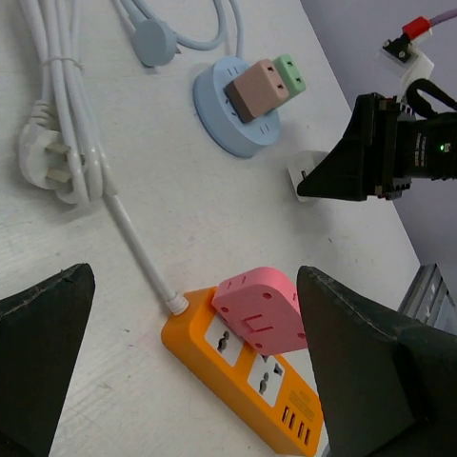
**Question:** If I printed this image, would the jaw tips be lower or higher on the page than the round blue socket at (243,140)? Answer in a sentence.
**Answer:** The jaw tips are lower in the image.

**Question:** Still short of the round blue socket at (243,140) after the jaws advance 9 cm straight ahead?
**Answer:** Yes.

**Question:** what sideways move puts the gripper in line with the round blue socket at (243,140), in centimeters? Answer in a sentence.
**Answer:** The lateral move that lines the hand up with the round blue socket at (243,140) is 3.9 cm right.

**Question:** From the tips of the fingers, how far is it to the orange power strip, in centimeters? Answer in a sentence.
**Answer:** The gap from the gripper tips to the orange power strip is around 17.1 cm.

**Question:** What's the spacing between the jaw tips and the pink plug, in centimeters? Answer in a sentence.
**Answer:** The pink plug sits 10.5 cm from the gripper's fingertips.

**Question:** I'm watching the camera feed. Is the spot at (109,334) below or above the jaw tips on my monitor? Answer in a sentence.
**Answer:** In the 2D image, the spot at (109,334) is below the jaw tips.

